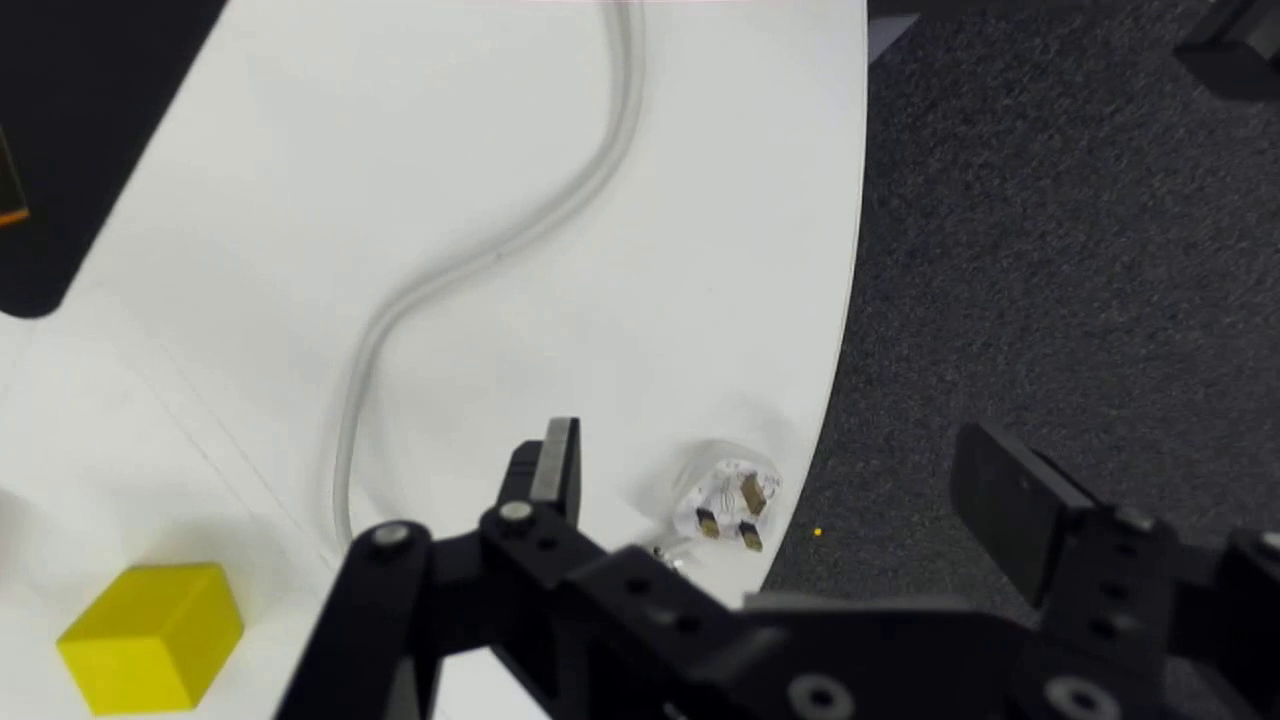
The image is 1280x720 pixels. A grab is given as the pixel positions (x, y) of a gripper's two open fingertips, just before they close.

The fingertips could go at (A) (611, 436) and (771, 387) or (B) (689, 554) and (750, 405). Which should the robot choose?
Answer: B

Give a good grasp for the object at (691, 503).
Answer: [[650, 505], [801, 468]]

